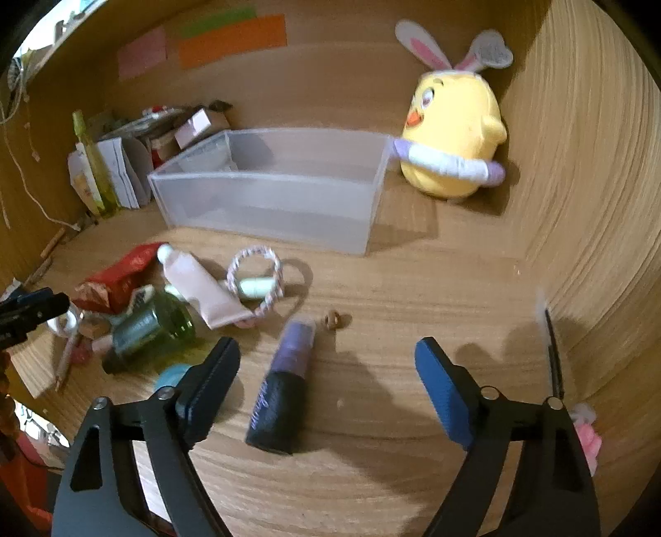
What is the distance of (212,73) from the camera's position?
12.29 inches

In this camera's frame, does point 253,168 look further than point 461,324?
Yes

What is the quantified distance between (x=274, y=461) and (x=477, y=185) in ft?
1.087

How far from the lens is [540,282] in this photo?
195 millimetres

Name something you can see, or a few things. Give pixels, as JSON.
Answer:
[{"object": "clear bin", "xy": [272, 198]}]

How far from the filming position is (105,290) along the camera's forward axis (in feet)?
0.512

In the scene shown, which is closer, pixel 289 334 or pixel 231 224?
pixel 289 334

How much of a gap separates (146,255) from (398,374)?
0.274 m

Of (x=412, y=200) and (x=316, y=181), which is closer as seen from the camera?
(x=316, y=181)

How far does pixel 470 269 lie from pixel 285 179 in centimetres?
18.7

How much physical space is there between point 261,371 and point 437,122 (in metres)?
0.295

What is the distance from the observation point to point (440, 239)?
0.822 feet

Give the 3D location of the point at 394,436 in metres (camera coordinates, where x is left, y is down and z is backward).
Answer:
(-0.040, 0.094, -0.123)

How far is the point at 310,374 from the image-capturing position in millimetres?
156

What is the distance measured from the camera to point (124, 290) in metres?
0.179

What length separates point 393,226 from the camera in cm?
26.6

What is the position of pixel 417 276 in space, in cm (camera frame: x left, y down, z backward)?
(-8.1, 0.2, -21.4)

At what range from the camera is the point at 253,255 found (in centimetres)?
23.9
